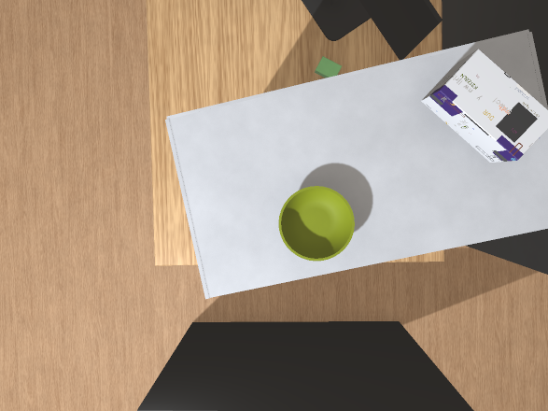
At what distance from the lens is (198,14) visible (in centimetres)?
142.6

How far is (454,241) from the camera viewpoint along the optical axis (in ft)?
2.269

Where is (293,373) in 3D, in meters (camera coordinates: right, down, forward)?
(0.053, 0.466, 1.534)

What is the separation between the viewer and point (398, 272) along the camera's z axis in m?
2.079

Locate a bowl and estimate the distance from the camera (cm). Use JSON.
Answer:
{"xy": [316, 223], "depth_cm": 68.9}

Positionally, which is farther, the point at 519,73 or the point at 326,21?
the point at 326,21

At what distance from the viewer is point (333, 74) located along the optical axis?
1.396m

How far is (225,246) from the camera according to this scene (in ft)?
2.281

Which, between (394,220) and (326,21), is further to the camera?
(326,21)

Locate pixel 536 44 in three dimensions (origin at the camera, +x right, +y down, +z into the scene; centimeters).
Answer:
(60.4, -37.2, 131.7)

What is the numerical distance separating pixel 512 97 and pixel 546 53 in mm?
784

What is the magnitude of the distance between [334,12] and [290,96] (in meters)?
0.820

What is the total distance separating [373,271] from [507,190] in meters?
1.420

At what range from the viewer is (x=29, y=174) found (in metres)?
2.081

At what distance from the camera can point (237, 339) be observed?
73.30 inches

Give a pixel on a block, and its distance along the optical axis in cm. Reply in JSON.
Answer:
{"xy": [328, 68], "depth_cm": 139.6}

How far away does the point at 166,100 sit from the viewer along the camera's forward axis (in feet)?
4.715

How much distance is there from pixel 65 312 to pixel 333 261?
1.705 metres

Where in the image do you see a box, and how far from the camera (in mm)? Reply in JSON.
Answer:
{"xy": [489, 108], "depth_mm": 606}
